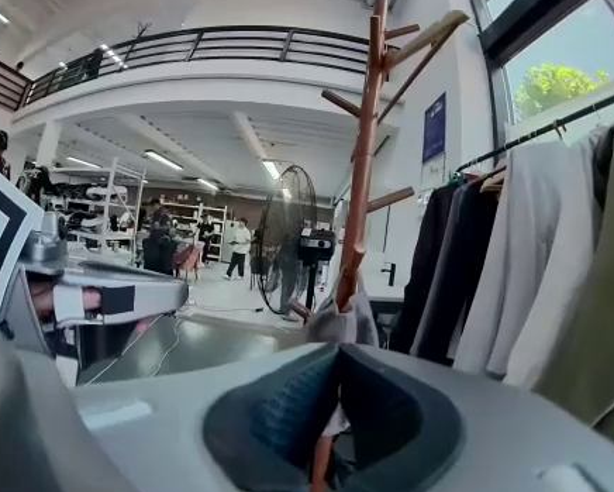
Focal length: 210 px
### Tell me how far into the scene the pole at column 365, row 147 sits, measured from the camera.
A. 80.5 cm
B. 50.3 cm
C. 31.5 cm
C.

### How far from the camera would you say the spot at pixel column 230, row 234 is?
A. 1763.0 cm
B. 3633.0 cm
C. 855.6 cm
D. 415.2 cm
D.

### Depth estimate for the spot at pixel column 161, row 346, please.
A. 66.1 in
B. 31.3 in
A.

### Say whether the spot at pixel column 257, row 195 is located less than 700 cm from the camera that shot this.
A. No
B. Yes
B.

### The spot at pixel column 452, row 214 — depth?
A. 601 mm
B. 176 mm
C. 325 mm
A.

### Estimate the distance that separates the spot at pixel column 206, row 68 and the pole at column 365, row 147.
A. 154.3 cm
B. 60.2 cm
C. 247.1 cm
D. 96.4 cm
C.

